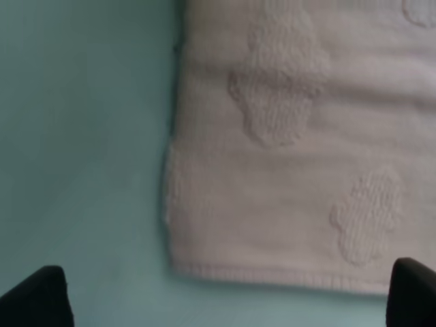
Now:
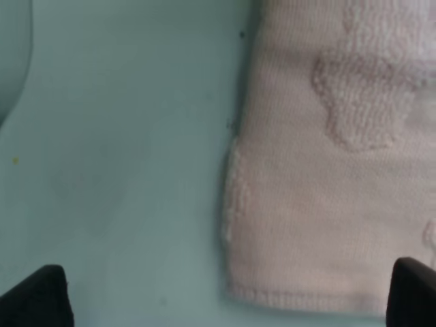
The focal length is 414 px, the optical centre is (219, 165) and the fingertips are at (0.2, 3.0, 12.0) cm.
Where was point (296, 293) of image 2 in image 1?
[225, 266]
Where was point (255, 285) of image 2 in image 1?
[191, 260]
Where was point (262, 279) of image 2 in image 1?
[197, 255]
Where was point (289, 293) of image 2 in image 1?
[219, 266]
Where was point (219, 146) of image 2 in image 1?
[158, 141]
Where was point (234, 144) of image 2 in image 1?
[170, 141]
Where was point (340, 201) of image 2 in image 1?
[259, 188]
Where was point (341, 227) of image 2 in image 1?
[261, 210]
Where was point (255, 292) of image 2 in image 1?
[191, 266]
